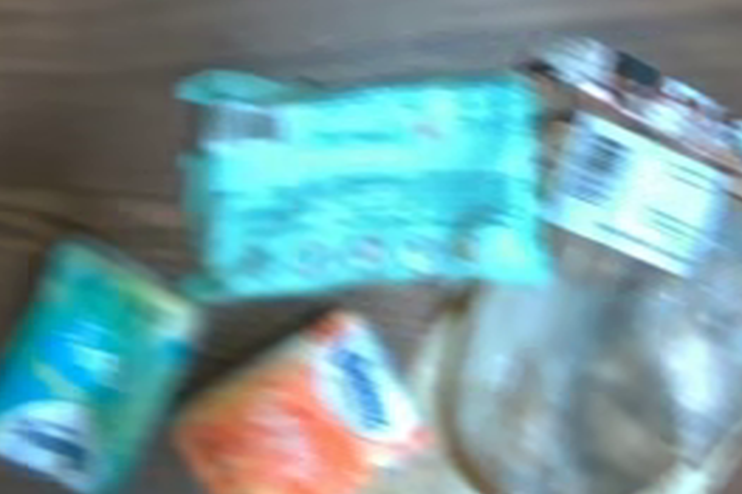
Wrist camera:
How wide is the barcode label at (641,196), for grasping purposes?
Something like 5.2 centimeters.
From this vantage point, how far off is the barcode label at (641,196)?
It's 30.0 centimeters away.
